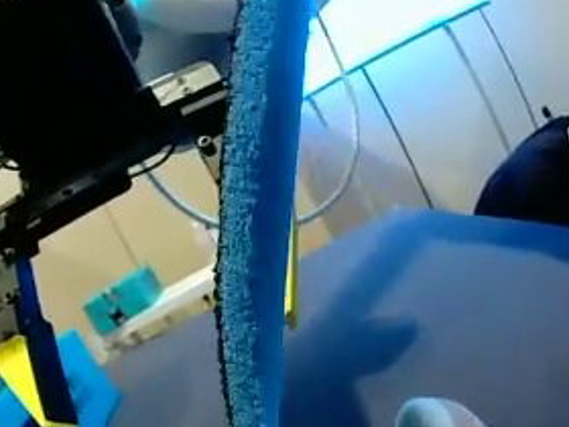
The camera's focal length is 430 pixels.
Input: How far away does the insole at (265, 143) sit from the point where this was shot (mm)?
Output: About 53 millimetres.
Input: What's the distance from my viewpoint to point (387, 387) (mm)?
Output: About 328 millimetres.
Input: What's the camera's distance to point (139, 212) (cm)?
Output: About 224 centimetres.
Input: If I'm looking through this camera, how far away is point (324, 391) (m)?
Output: About 0.37 metres.
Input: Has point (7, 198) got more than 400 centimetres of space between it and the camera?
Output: No.
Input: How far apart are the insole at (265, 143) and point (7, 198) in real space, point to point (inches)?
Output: About 114 inches.
